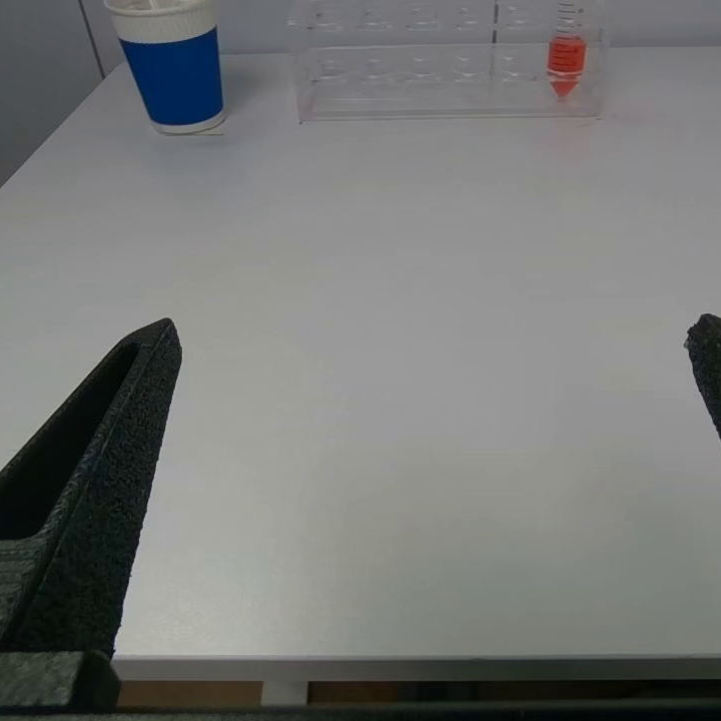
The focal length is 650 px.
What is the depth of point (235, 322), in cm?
34.5
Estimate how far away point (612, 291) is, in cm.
35.5
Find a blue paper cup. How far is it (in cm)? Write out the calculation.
Location: (171, 62)
Opposite edges: (130, 69), (220, 60)
Span in the image = √((220 − 130)² + (69 − 60)²) = 90 px
Real span ≈ 6.5 cm
Depth = focal length × real span / span in the image = 650 × 6.5 / 90 = 46.9 cm
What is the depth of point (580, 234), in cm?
39.4
